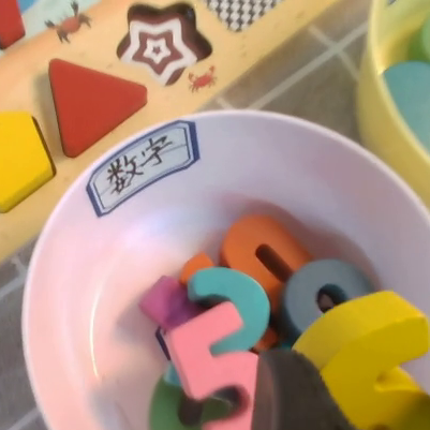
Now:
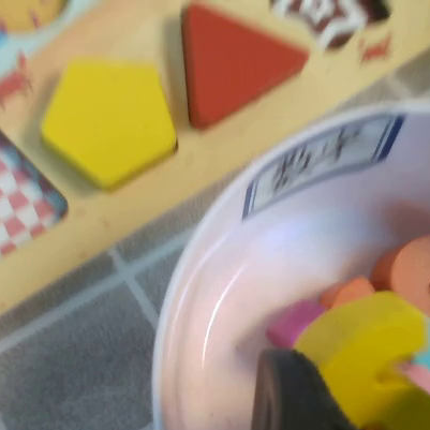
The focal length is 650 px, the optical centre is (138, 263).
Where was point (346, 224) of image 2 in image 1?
[193, 215]
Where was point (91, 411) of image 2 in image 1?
[7, 384]
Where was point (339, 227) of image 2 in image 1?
[188, 218]
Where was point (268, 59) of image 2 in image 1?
[120, 97]
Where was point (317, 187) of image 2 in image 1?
[158, 188]
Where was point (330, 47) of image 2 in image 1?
[169, 82]
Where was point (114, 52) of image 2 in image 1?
[0, 106]
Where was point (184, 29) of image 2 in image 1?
[52, 81]
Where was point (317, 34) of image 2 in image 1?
[158, 74]
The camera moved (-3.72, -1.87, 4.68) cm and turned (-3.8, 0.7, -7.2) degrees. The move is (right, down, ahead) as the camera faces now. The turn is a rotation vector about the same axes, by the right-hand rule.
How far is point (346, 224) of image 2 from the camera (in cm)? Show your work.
Match in image 1: (193, 215)
Lens distortion: small
With the camera's turn undone = (193, 215) rotated by (3.8, -0.7, 7.2) degrees = (194, 178)
Shift in x = 194 − 346 = -152 px
Pixels from centre = 194 − 138 = 56 px
Depth = (focal length × move right − pixels from centre × move ahead) ÷ shift = (650 × (-3.72) − 56 × 4.68) ÷ (-152) = (-2418 − 262.08) ÷ (-152) = -2680.08 ÷ (-152) = 17.6 cm
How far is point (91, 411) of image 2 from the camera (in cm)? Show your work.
Match in image 1: (7, 384)
Lens distortion: small
With the camera's turn undone = (7, 384) rotated by (3.8, -0.7, 7.2) degrees = (-11, 323)
Shift in x = -11 − 91 = -102 px
Pixels from centre = -11 − 138 = -149 px
Depth = (focal length × move right − pixels from centre × move ahead) ÷ shift = (650 × (-3.72) − (-149) × 4.68) ÷ (-102) = (-2418 − (-697.32)) ÷ (-102) = -1720.68 ÷ (-102) = 16.9 cm
